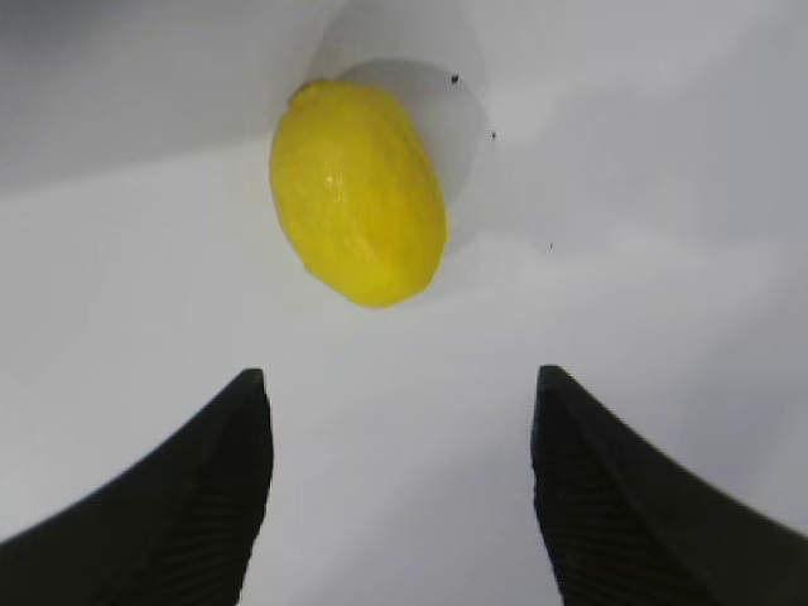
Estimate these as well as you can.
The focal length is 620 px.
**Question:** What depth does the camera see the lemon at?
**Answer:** The lemon sits about 17.1 cm away.

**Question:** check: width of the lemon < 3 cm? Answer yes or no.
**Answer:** no

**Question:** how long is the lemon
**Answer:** It's 6.7 cm long.

